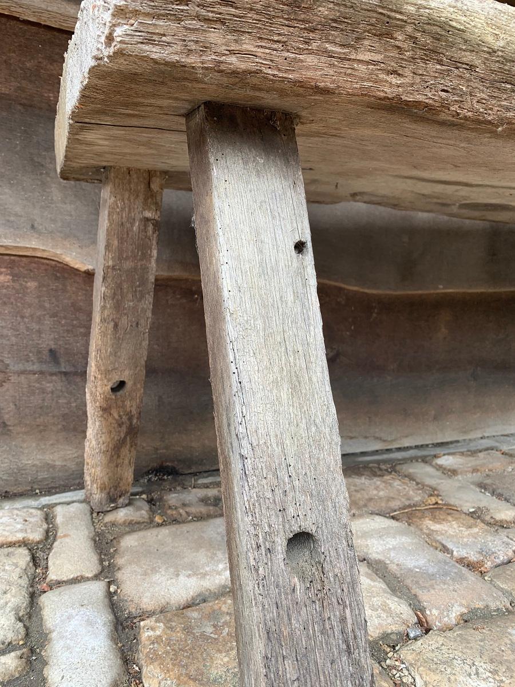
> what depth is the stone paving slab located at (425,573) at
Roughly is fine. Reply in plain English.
From where the picture was taken, the stone paving slab located at (425,573) is about 71 cm away.
